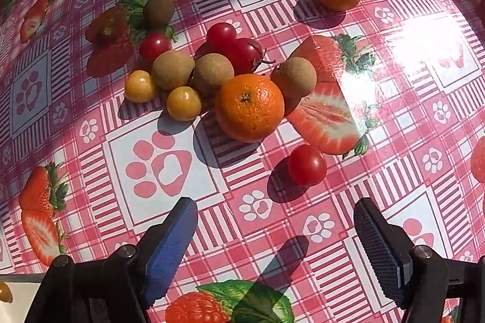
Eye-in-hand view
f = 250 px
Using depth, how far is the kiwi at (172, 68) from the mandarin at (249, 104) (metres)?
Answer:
0.057 metres.
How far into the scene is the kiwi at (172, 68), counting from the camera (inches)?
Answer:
5.6 inches.
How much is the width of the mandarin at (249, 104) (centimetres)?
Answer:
3.8 centimetres.
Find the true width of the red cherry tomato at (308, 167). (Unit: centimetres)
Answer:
2.1 centimetres.
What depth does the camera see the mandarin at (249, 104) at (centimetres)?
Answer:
12.8 centimetres.
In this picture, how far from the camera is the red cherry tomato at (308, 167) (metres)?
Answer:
0.136 metres.
